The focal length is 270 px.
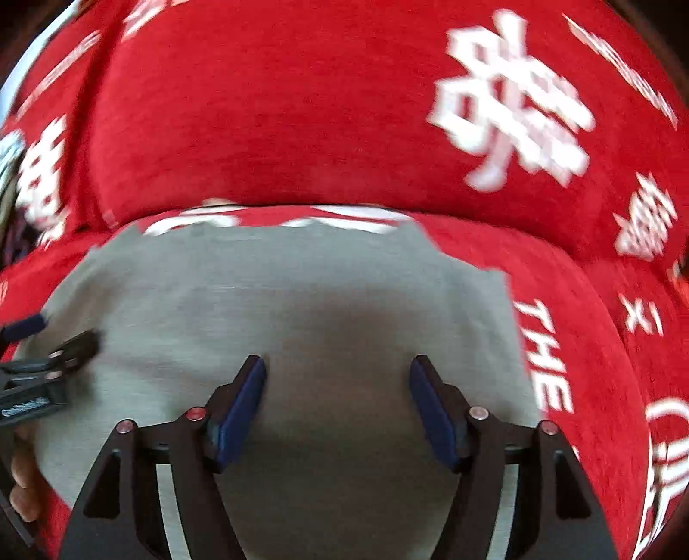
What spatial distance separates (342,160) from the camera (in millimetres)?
232

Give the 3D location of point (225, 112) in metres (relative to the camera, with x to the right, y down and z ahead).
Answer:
(-0.111, -0.178, 0.199)

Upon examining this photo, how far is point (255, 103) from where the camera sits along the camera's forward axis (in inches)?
7.60

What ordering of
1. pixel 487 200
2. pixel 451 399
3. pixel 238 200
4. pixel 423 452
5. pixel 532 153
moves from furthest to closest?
pixel 238 200
pixel 487 200
pixel 532 153
pixel 423 452
pixel 451 399

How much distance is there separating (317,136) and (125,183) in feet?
0.957

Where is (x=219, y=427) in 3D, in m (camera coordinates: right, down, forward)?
(-0.037, 0.041, 0.068)

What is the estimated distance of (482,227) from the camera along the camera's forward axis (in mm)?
264

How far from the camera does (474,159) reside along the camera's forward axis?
205 millimetres

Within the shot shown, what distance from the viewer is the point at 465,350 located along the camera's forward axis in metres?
0.141

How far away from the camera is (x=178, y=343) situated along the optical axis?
14.5 cm

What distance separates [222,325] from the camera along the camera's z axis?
0.156m

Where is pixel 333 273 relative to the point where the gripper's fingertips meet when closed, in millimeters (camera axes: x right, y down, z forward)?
(-5, -50, 57)

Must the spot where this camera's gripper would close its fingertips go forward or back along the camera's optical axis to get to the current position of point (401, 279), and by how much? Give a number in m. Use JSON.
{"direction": "forward", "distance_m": 0.052}

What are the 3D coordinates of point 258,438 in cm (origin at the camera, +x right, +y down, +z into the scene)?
(-3.8, 6.9, 10.9)

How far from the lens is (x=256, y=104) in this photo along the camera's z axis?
194 millimetres

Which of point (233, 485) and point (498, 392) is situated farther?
point (498, 392)

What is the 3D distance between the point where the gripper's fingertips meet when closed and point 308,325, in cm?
3.7

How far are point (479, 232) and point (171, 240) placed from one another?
326mm

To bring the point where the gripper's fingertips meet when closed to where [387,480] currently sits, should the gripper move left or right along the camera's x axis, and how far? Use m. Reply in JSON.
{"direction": "right", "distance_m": 0.021}

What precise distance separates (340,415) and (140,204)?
395mm

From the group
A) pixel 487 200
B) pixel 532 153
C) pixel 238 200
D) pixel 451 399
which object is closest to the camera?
pixel 451 399

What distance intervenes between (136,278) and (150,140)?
17.6cm

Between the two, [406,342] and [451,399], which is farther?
[406,342]

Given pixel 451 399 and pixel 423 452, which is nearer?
pixel 451 399

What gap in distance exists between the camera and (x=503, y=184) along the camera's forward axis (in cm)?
21.6

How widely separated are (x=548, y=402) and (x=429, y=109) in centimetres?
24.5
